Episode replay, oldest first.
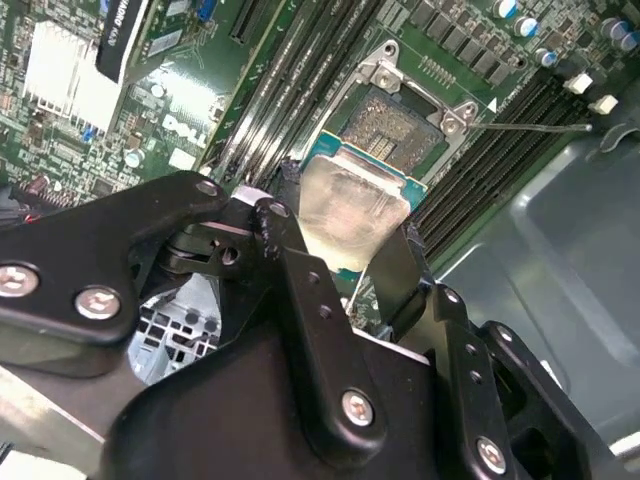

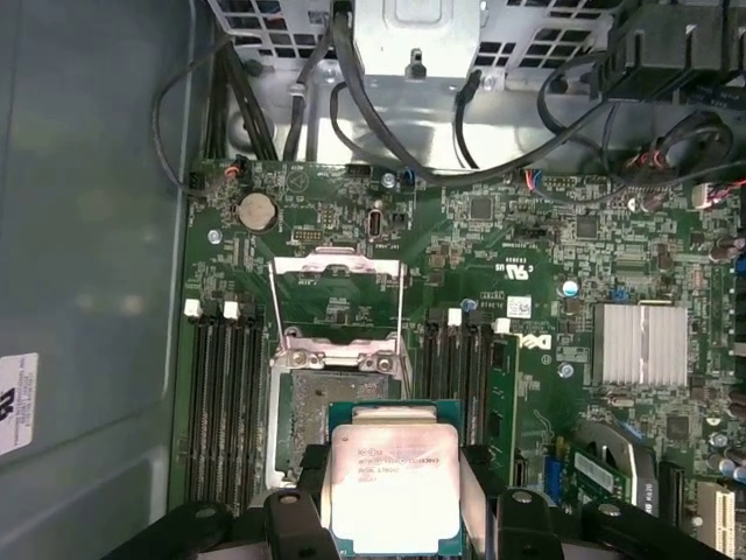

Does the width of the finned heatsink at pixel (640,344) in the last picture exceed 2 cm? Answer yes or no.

Yes

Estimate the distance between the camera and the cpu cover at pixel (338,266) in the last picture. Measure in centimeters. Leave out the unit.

24.8

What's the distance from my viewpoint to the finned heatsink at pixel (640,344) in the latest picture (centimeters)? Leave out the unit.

23.5

